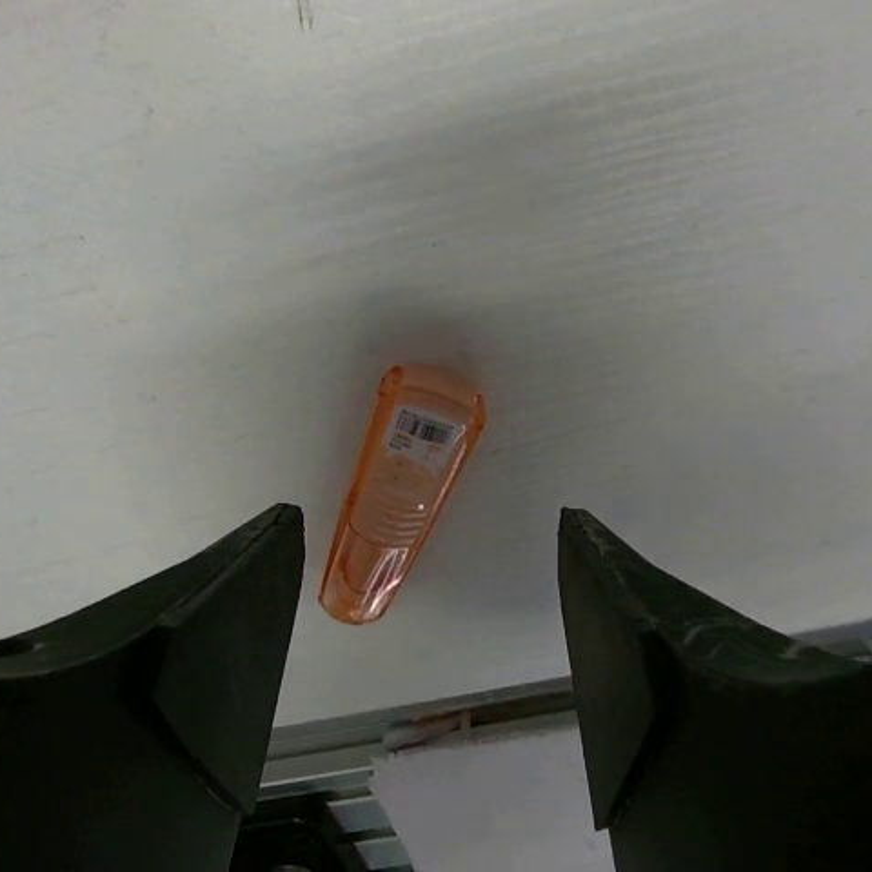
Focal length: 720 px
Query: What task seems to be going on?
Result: The gripper seems to be approaching an object to pick it up.
Query: In 3D, how far are the fingertips from the orange translucent tube near 402,495 in inches?
Result: about 1.4 in
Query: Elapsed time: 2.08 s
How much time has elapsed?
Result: 2.08 s
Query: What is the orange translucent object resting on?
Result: A white surface
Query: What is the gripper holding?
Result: Nothing
